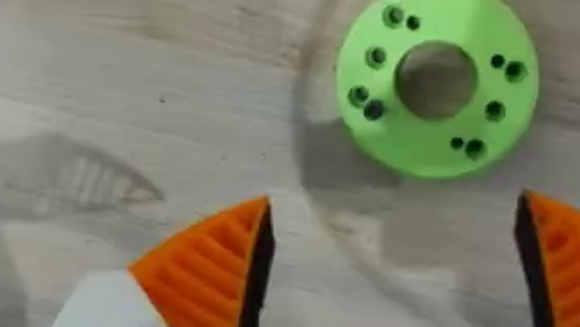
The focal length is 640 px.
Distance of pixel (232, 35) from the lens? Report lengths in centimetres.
31.0 centimetres
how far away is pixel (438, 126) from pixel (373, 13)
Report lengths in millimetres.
57 millimetres
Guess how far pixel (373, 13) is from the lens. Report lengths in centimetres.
27.3 centimetres
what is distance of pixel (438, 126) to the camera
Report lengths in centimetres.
27.9 centimetres
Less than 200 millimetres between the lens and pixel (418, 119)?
no
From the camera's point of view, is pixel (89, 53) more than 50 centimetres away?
no
